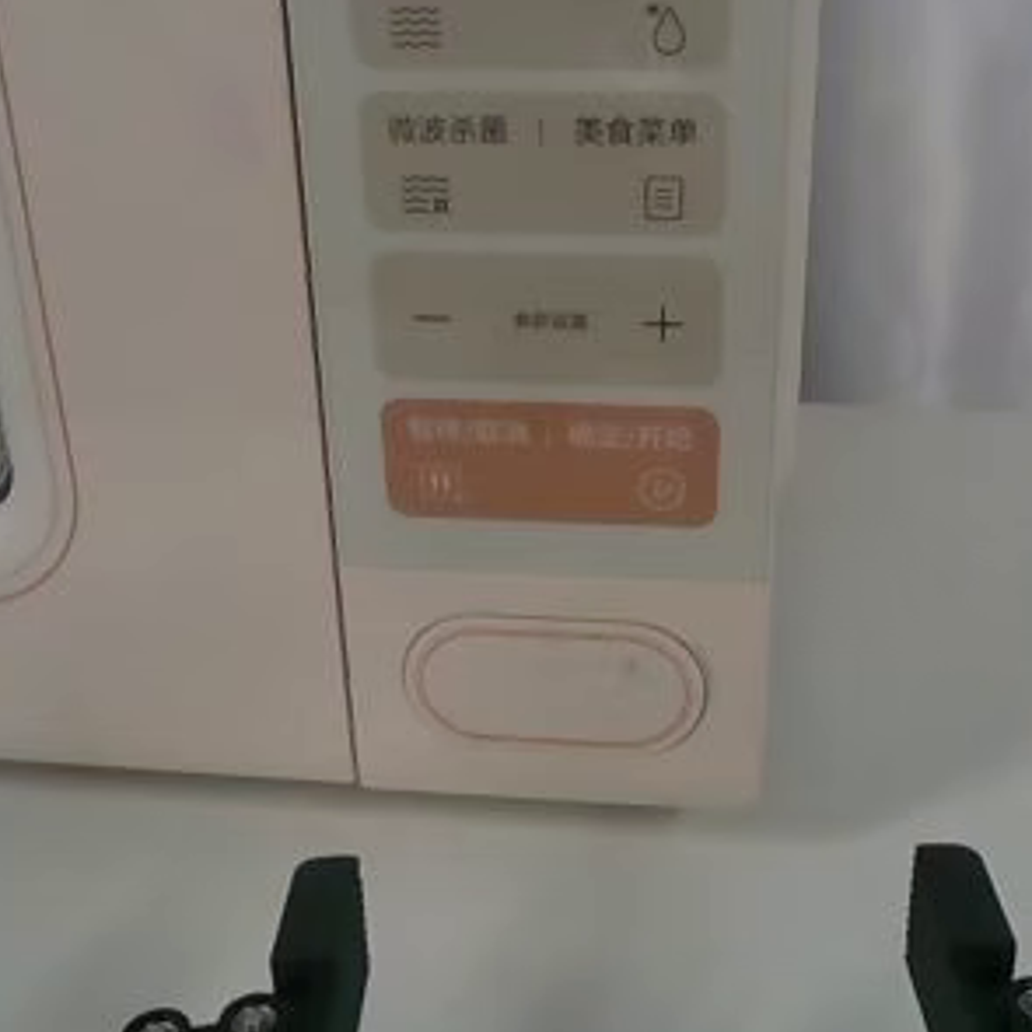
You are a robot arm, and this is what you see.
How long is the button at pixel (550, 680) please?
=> 5.7 centimetres.
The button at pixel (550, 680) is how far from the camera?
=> 26.0 centimetres.
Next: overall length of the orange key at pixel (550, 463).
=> 5.8 centimetres.
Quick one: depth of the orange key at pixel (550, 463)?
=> 24.1 centimetres.
